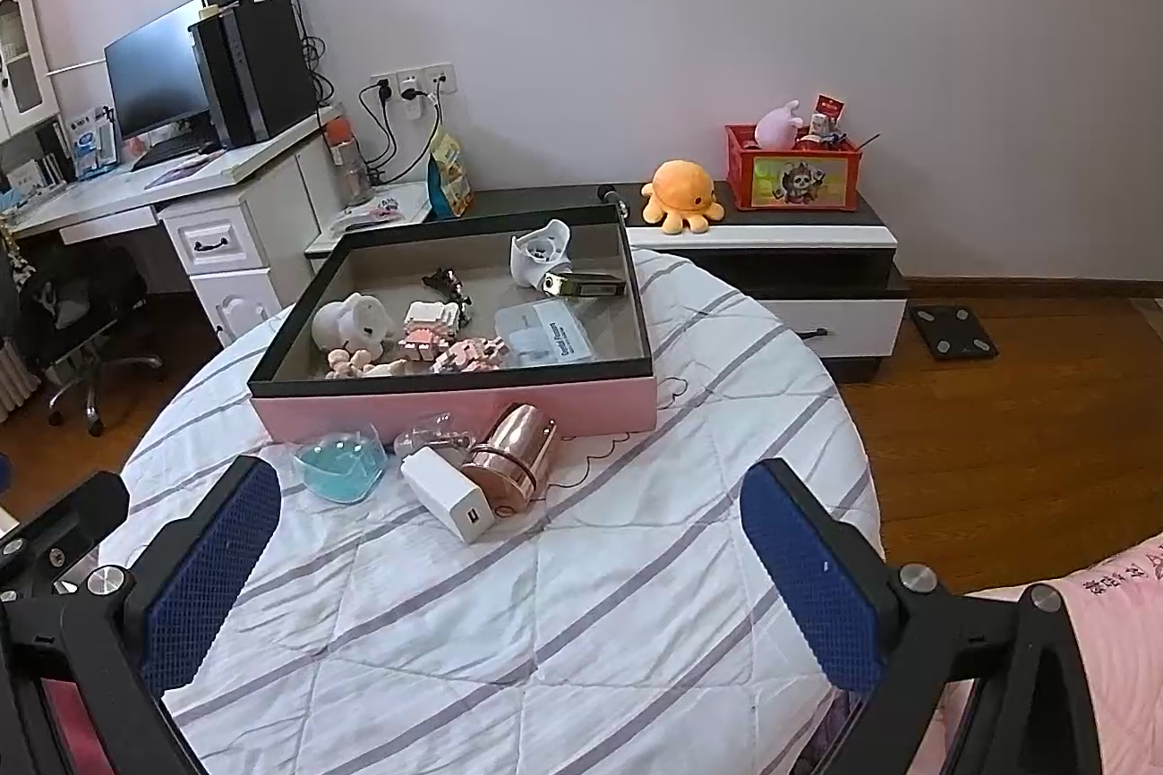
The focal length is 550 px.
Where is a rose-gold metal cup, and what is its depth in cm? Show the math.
Location: (508, 463)
Edge pixels: (489, 434), (545, 484)
Size in pixels = √((545 - 489)² + (484 - 434)²) = 75 px
Real size ≈ 4.4 cm
Distance = focal length × real size / size in pixels = 550 × 4.4 / 75 = 32.3 cm
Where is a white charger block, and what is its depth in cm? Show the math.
Location: (439, 487)
Edge pixels: (410, 455), (485, 530)
Size in pixels = √((485 - 410)² + (530 - 455)²) = 106 px
Real size ≈ 6.1 cm
Distance = focal length × real size / size in pixels = 550 × 6.1 / 106 = 31.7 cm
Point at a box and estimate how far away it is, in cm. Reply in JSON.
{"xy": [603, 395], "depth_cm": 33.1}
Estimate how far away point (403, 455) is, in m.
0.352
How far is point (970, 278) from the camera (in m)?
1.358
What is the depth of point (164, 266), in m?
2.060
